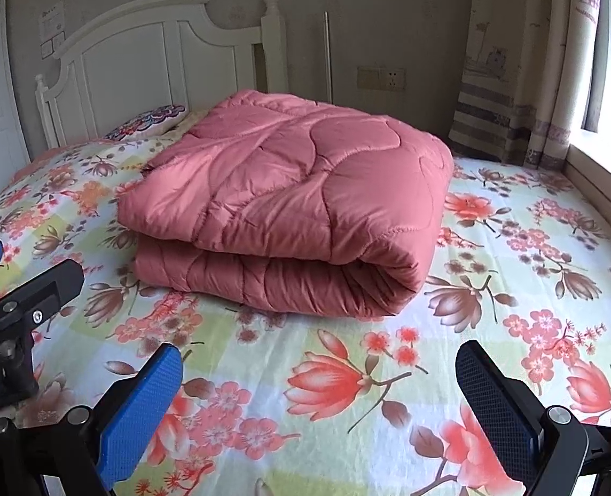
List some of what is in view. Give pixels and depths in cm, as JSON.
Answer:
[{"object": "patterned pillow", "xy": [147, 122], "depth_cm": 100.9}, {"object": "curtain", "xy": [526, 36], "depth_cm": 54.3}, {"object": "bed", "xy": [585, 308], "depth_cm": 23.9}, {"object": "white headboard", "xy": [158, 47], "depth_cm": 112.2}, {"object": "floral sheet", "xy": [318, 436], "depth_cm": 18.5}, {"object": "pink quilt", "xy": [297, 201], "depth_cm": 22.4}]

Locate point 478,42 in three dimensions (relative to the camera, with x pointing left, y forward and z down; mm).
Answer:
(-506, 734, -622)

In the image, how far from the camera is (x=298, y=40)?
3.478ft

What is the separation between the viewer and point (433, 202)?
9.65 inches

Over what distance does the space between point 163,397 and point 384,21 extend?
1279 mm

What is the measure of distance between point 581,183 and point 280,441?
0.65 metres

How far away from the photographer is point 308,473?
0.540ft

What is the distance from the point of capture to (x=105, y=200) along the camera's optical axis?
0.46 m

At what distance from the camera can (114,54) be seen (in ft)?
3.78

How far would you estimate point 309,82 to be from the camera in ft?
3.77

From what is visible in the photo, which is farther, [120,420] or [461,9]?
[461,9]

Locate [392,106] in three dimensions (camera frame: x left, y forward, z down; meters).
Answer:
(-0.328, 1.143, -0.547)

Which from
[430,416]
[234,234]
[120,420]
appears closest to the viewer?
[120,420]

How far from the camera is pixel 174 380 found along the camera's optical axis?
0.10 meters

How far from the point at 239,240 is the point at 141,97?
1.44 m

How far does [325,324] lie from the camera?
264mm

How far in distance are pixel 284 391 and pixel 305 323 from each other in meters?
0.07

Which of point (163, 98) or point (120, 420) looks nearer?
point (120, 420)
